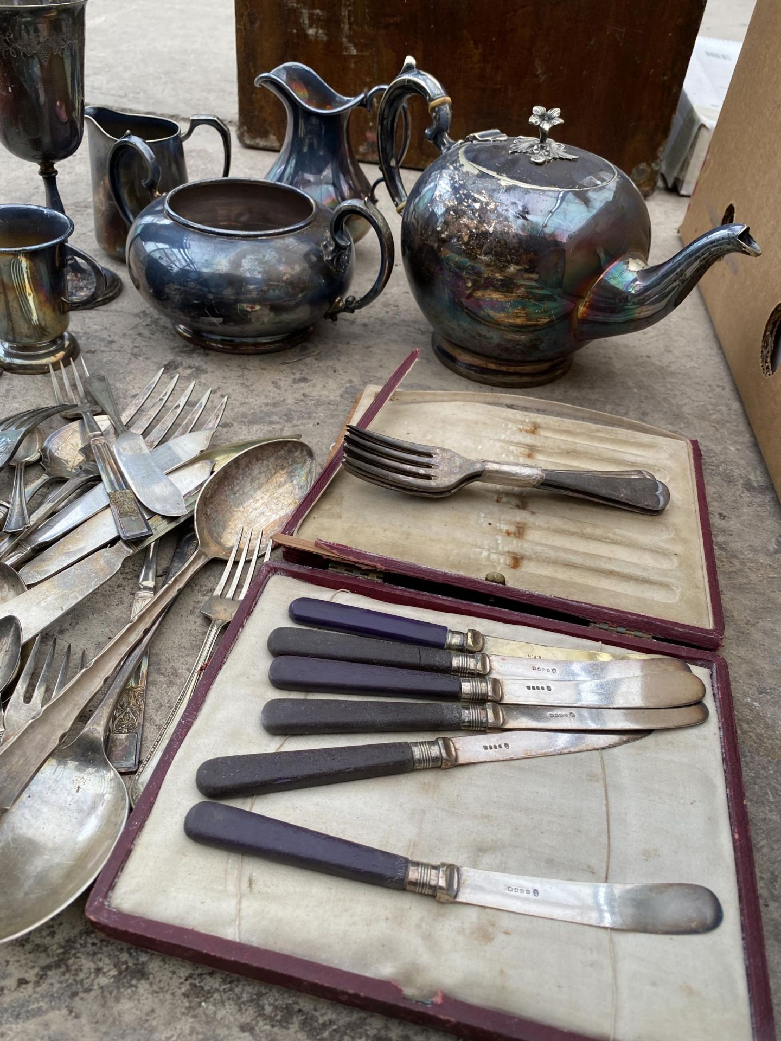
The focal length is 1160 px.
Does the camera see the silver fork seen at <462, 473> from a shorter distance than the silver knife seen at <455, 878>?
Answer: no
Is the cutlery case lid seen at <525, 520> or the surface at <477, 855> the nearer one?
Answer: surface at <477, 855>
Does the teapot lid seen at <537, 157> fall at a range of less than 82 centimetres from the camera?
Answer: yes
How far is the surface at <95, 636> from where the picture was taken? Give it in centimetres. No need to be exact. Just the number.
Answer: 47
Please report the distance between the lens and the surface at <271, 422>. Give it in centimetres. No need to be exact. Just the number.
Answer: 60
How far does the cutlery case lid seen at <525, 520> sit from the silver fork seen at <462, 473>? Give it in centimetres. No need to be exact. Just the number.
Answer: 3
